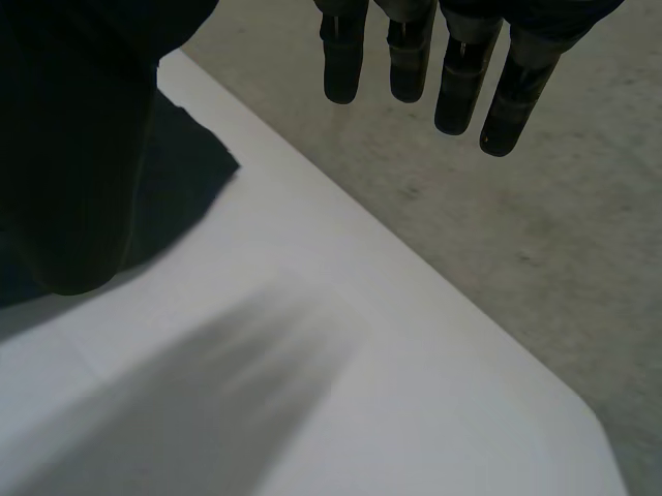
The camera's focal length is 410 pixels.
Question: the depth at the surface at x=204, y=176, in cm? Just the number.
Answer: 42.9

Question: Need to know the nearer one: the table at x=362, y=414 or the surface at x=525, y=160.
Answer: table at x=362, y=414

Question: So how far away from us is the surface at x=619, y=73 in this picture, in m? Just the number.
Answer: 0.529

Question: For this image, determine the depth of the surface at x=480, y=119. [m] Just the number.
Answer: 0.604

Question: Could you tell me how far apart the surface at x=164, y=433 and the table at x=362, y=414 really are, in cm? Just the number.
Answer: 14.7

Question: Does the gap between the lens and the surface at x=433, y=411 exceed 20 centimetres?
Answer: Yes.

